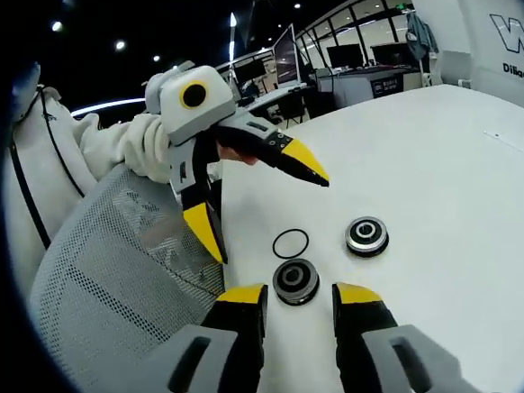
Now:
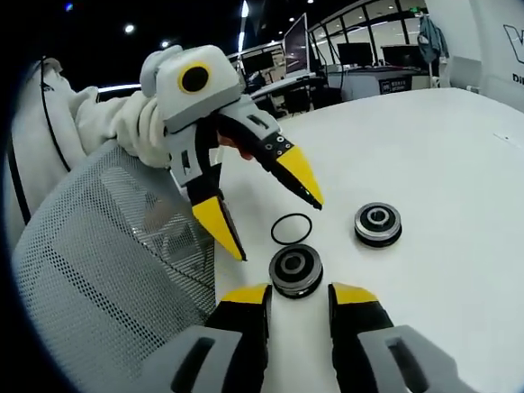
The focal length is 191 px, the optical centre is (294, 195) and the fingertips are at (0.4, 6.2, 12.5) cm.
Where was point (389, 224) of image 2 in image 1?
[376, 237]
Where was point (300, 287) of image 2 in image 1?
[300, 296]
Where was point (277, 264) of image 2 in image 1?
[279, 277]
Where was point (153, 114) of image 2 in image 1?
[157, 132]
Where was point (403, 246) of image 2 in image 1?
[391, 254]
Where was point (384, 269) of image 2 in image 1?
[377, 276]
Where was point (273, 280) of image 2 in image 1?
[276, 291]
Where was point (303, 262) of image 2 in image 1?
[302, 274]
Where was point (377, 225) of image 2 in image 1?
[365, 238]
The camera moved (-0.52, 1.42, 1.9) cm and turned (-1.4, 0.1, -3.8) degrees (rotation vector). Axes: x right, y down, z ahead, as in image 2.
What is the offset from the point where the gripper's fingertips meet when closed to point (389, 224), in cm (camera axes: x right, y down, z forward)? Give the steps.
In image 1: (376, 237)
Lens distortion: too large to triangulate
Estimated depth ≈ 14.3 cm
Right of the camera ≈ 7.9 cm
Down from the camera ≈ 2.4 cm
Offset = (right, down, depth) - fingertips = (7.9, 2.4, 14.3) - (0.4, 6.2, 12.5) = (7.5, -3.8, 1.8) cm
Between the fingers? no
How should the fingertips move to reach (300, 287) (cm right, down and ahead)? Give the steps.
In image 1: (300, 296)
Lens distortion: too large to triangulate
Estimated depth ≈ 12.4 cm
Right of the camera ≈ 0.5 cm
Down from the camera ≈ 6.5 cm
Offset = (right, down, depth) - fingertips = (0.5, 6.5, 12.4) - (0.4, 6.2, 12.5) = (0.1, 0.3, -0.1) cm
Between the fingers? yes
